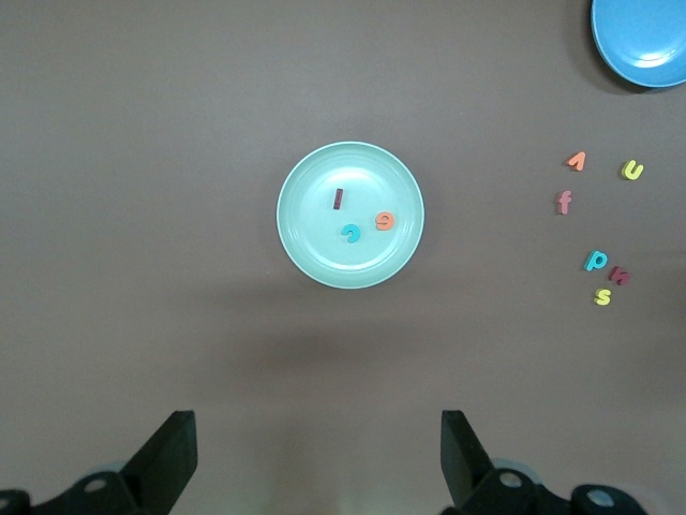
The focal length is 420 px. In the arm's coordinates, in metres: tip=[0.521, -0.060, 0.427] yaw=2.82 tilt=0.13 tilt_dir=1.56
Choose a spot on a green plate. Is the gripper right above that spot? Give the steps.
Green plate: pixel (311, 241)
Spot straight below the gripper: (326, 243)
Offset right in the picture ~ -0.022 m
Offset up in the picture ~ 0.003 m
Picture right, in the arm's axes = (cos(yaw), sin(yaw)) = (cos(2.82), sin(2.82)) = (-0.949, 0.316)
Picture up, in the arm's axes = (-sin(yaw), cos(yaw)) = (-0.316, -0.949)
Move = offset right * picture right + offset up * picture up = -0.022 * (-0.949, 0.316) + 0.003 * (-0.316, -0.949) = (0.020, -0.010) m
New position = tip + move = (0.521, -0.060) + (0.020, -0.010) = (0.541, -0.070) m
Length of the move = sqrt(0.020**2 + (-0.010)**2) = 0.022 m
Lined up (within 0.02 m)? 0.022 >= 0.02, so no
